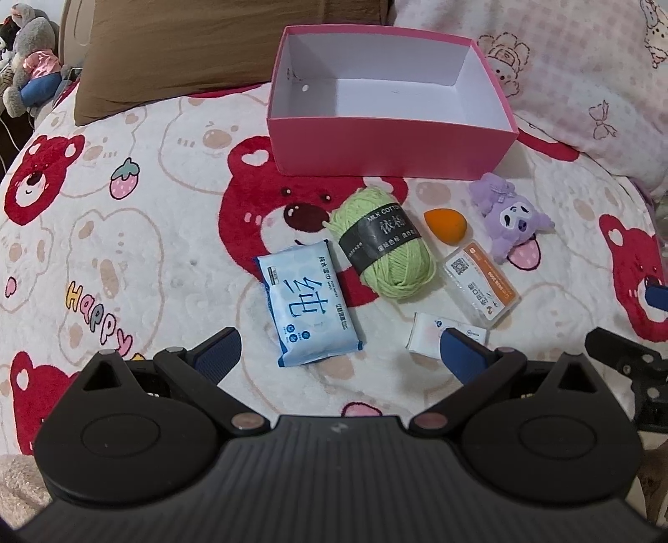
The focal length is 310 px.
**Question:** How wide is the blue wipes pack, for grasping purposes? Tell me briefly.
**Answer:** 2.9 inches or so.

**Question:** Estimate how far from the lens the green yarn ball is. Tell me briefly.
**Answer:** That's 11.2 inches.

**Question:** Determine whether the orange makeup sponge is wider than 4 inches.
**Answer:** No

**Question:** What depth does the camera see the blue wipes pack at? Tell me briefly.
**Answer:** I'd estimate 11.8 inches.

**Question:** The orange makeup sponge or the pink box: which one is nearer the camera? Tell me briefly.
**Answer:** The orange makeup sponge is closest.

